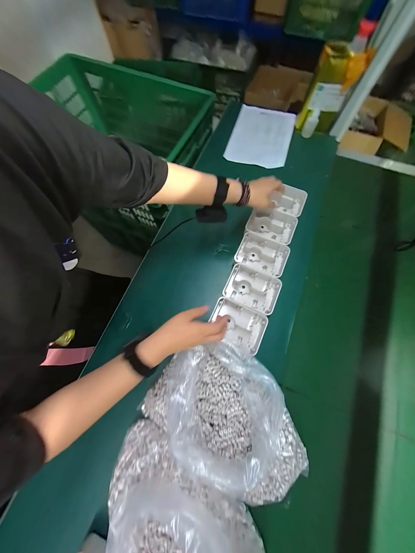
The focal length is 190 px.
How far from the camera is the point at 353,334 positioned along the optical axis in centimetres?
54.5

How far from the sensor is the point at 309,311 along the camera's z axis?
605 millimetres

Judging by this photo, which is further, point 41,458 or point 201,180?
point 201,180

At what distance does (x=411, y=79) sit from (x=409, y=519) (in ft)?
5.686

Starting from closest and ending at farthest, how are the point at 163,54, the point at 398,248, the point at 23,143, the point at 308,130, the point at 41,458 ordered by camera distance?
1. the point at 23,143
2. the point at 41,458
3. the point at 398,248
4. the point at 308,130
5. the point at 163,54

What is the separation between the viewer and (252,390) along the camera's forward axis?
0.397 metres

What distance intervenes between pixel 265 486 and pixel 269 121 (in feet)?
3.207

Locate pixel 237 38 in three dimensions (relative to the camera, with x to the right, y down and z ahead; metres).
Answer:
(0.208, -1.643, 1.279)

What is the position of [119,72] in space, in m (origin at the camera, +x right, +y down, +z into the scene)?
(-0.331, -0.775, 0.704)

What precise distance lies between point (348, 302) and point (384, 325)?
3.81 inches

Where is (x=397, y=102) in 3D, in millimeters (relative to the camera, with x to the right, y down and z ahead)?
(1074, -981, 1047)

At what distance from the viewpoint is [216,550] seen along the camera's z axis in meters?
0.244

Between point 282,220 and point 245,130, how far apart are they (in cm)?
36.2

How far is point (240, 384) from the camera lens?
1.340ft

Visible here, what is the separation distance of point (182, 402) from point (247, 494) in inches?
7.84

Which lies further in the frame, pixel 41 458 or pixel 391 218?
pixel 391 218

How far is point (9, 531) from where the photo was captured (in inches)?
16.88

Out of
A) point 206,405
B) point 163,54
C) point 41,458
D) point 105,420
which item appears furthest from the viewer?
point 163,54

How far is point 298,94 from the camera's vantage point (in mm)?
1370

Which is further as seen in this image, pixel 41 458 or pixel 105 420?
pixel 105 420

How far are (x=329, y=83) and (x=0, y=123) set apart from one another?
741mm

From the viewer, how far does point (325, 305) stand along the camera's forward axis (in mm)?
585

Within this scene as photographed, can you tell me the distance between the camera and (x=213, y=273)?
0.545m
